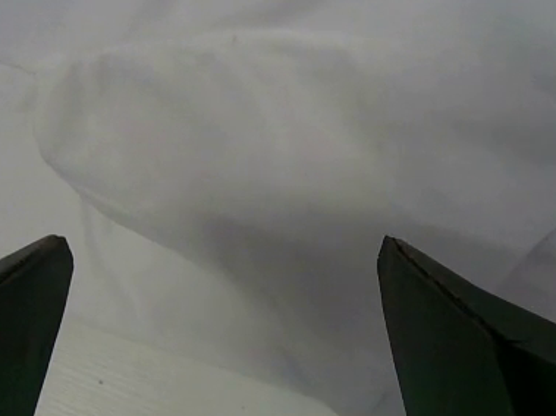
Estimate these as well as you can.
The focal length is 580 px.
(1) distance from camera to the spot at pixel (109, 255), in cm?
Solution: 25.0 cm from the camera.
(2) what's the real distance the spot at pixel (499, 21) to the spot at pixel (109, 255)
Answer in cm.
Solution: 17.8 cm or so.
(3) In this picture, how far from the camera is the spot at pixel (267, 98), in cm?
Solution: Approximately 19.7 cm.
(4) Please tell me the depth of the spot at pixel (143, 315) as seen from the camera. Answer in cm.
Solution: Roughly 25.4 cm from the viewpoint.
(5) Along the viewing direction, how far away is the spot at pixel (499, 21), in cm?
Solution: About 16.3 cm from the camera.
(6) Give me the range from the camera to the spot at pixel (100, 390). Answer in cm.
Solution: Roughly 28.3 cm from the viewpoint.
(7) Please give distance of the spot at pixel (267, 98) from the spot at pixel (100, 390). Answer in cm.
Solution: Close to 17.6 cm.
(8) I want to know how far the spot at pixel (288, 308) is from the camera. Answer in cm.
Solution: Looks like 22.3 cm.
